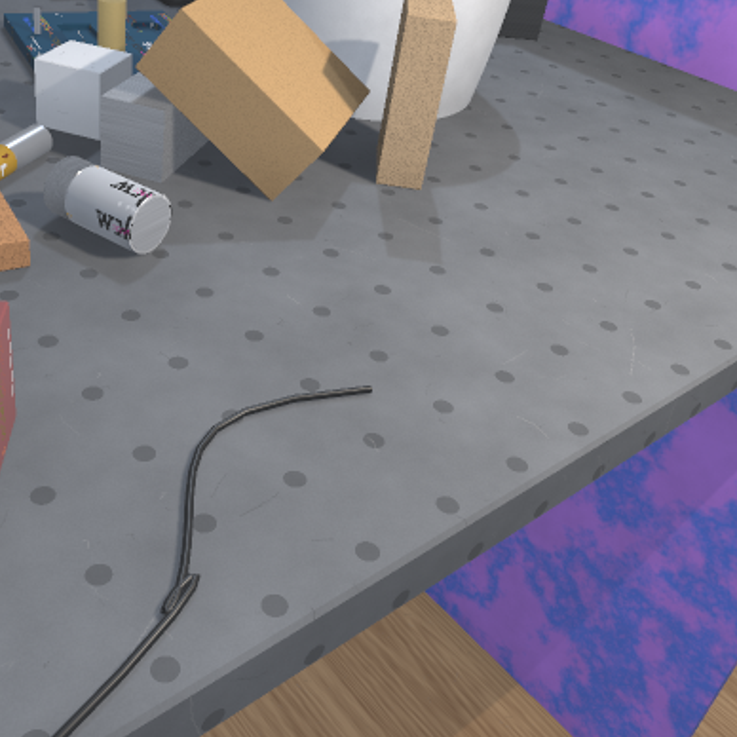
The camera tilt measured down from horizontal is 37 deg.
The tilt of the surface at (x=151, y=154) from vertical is 0 deg.
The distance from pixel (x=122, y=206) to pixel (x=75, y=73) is 151 mm.
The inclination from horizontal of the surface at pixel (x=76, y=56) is 0 deg.
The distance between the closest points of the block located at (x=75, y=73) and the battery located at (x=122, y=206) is 85 mm.
